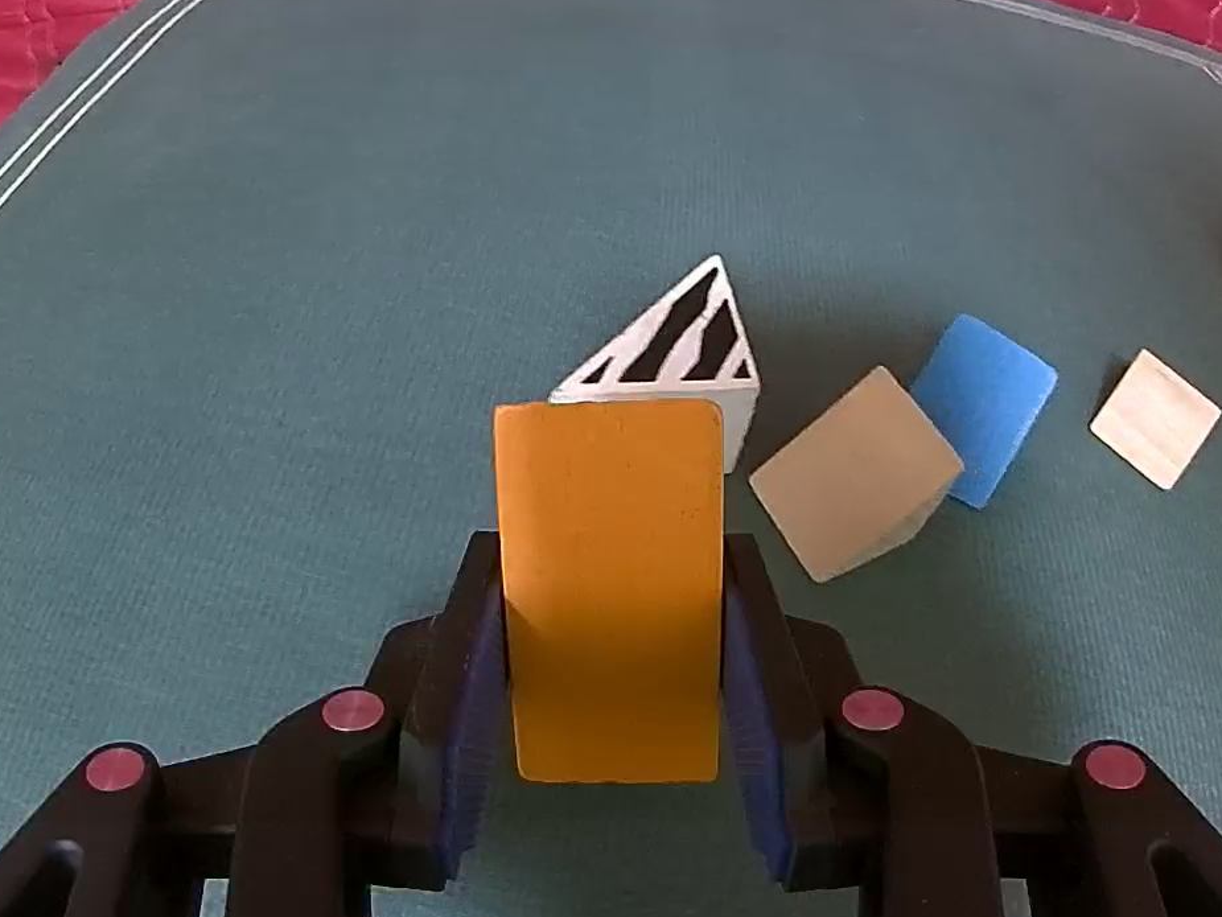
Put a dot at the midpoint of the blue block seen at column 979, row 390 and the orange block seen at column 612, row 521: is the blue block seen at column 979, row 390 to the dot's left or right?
right
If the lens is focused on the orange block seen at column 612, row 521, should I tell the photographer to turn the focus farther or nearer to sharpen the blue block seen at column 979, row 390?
farther
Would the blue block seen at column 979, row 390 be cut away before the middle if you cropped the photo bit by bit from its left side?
no
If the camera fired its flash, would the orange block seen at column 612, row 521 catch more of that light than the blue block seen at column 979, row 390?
yes
